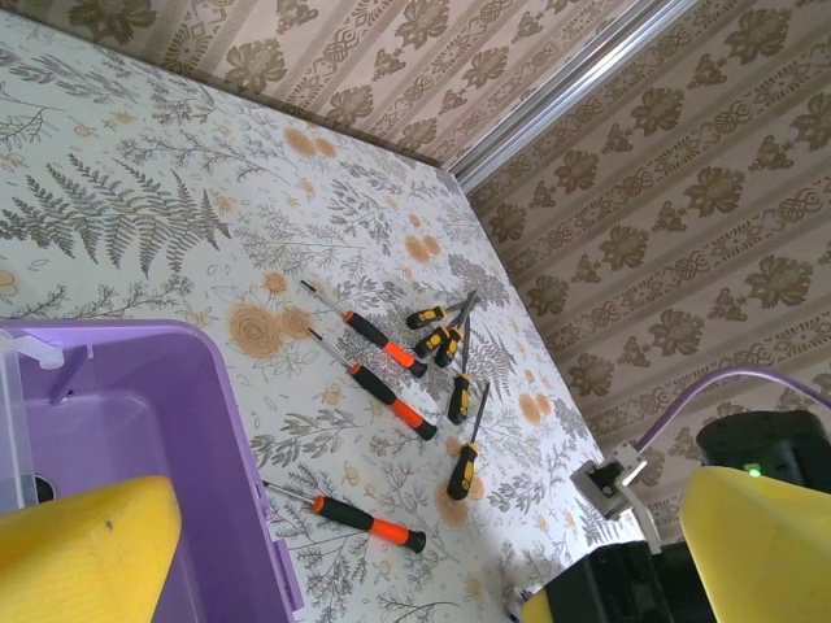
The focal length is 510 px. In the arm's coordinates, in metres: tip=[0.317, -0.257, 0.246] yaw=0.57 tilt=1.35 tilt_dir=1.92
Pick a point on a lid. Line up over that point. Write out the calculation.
Lid: pixel (13, 427)
Where the gripper would land: below the picture
Error right in the picture: about -0.065 m
Error up in the picture: about 0.047 m
Picture right, in the arm's axes = (cos(yaw), sin(yaw)) = (cos(0.57), sin(0.57)) = (0.842, 0.540)
Picture up, in the arm's axes = (-sin(yaw), cos(yaw)) = (-0.540, 0.842)
Move = error right * picture right + error up * picture up = -0.065 * (0.842, 0.540) + 0.047 * (-0.540, 0.842) = (-0.080, 0.004) m
Goal = tip + move = (0.317, -0.257) + (-0.080, 0.004) = (0.237, -0.253) m
Length of the move = sqrt((-0.080)^2 + 0.004^2) = 0.080 m
Already lined up (within 0.02 m)? 0.080 >= 0.02, so no
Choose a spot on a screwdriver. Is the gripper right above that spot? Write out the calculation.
Screwdriver: pixel (353, 318)
Where the gripper would land: below the picture
Error right in the picture: about 0.112 m
Error up in the picture: about 0.280 m
Picture right, in the arm's axes = (cos(yaw), sin(yaw)) = (cos(0.57), sin(0.57)) = (0.842, 0.540)
Picture up, in the arm's axes = (-sin(yaw), cos(yaw)) = (-0.540, 0.842)
Move = error right * picture right + error up * picture up = 0.112 * (0.842, 0.540) + 0.280 * (-0.540, 0.842) = (-0.057, 0.296) m
Goal = tip + move = (0.317, -0.257) + (-0.057, 0.296) = (0.260, 0.039) m
Length of the move = sqrt((-0.057)^2 + 0.296^2) = 0.301 m
Lined up (within 0.02 m)? 0.301 >= 0.02, so no
